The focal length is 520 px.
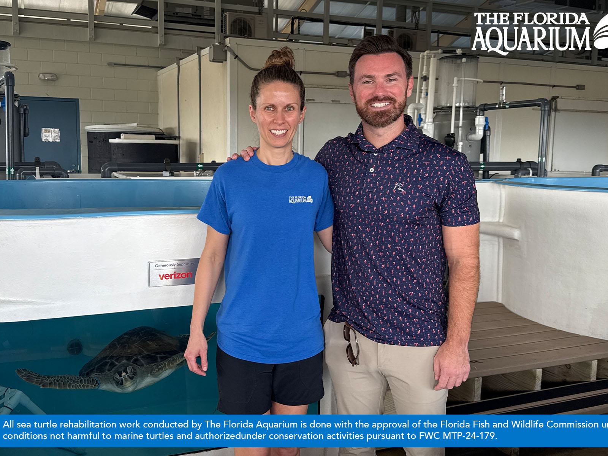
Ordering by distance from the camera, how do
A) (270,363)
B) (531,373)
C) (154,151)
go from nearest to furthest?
(270,363)
(531,373)
(154,151)

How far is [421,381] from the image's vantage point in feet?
4.74

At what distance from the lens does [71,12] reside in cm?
851

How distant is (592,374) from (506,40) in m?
6.52

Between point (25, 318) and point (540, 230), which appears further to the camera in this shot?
point (540, 230)

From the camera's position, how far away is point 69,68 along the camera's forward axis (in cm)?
845

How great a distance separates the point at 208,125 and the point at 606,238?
6.06m

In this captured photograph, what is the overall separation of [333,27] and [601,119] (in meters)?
5.20

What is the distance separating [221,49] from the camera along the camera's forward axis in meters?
6.53

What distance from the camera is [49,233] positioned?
4.92ft

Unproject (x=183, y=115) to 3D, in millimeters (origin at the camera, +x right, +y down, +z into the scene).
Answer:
(-1931, -1804, 8331)

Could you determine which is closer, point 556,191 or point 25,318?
point 25,318

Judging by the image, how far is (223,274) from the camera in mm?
1699

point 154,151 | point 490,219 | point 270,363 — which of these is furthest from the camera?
point 154,151

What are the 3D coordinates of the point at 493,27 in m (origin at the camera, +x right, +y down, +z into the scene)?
(3.11, -3.29, 8.40)

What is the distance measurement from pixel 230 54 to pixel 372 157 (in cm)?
560

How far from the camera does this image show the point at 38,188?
2737 millimetres

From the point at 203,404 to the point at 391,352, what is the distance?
2.43ft

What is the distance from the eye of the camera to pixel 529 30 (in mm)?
9122

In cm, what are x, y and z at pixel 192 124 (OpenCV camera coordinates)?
(-174, -161, 805)

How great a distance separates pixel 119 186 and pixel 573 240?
242 cm

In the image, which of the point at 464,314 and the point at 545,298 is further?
the point at 545,298

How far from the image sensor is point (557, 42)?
787 cm
